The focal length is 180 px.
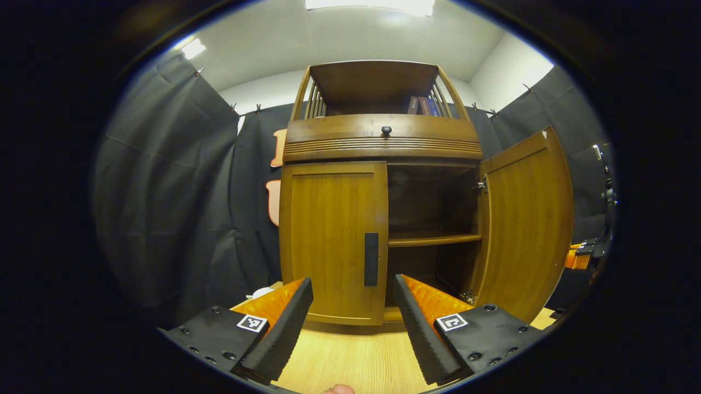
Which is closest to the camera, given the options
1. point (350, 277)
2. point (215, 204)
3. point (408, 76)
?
point (350, 277)

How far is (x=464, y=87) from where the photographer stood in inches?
49.46

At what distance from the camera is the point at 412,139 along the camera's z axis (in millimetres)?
408

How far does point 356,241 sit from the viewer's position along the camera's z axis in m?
0.40

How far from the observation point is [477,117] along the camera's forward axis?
90.5 cm

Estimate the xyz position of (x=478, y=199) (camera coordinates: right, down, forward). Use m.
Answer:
(0.363, -0.003, 0.396)

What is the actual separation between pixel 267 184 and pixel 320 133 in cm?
69.6

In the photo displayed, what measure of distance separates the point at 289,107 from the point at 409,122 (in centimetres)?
101.9

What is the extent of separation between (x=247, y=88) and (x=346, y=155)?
2.39 m

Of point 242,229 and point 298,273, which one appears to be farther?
point 242,229

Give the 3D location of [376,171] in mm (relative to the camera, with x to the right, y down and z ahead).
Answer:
(65, -81, 415)

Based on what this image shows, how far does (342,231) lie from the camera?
0.41 metres

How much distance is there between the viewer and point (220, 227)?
2.747 ft

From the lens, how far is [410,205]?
74.9 centimetres

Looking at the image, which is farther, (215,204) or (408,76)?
(215,204)

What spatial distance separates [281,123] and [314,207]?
37.39 inches

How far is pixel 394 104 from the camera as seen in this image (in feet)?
2.64

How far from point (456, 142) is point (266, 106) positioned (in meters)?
1.38

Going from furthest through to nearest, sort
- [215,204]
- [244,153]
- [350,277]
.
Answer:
[244,153], [215,204], [350,277]

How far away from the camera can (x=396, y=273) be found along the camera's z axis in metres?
0.74

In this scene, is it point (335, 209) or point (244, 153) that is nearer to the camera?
point (335, 209)

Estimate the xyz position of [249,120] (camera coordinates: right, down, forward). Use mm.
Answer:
(-778, -705, 1067)

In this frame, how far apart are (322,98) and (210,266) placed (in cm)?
123.1
